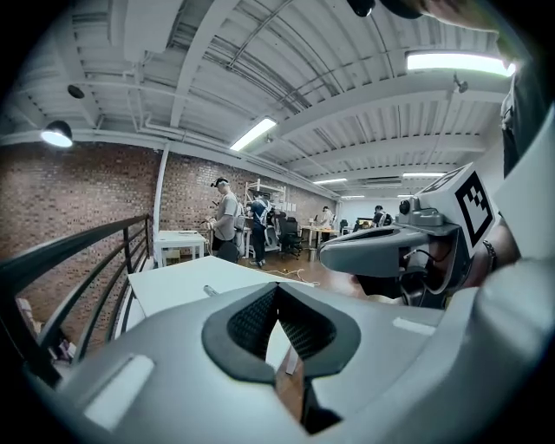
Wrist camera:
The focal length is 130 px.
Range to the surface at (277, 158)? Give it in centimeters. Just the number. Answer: 393.2
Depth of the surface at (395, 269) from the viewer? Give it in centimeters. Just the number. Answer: 7.7
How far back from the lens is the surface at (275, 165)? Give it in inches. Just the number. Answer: 138.6
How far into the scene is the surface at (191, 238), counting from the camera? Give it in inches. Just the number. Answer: 56.2
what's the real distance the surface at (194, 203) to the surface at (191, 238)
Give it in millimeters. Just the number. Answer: 1569
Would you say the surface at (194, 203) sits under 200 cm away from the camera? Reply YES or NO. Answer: NO
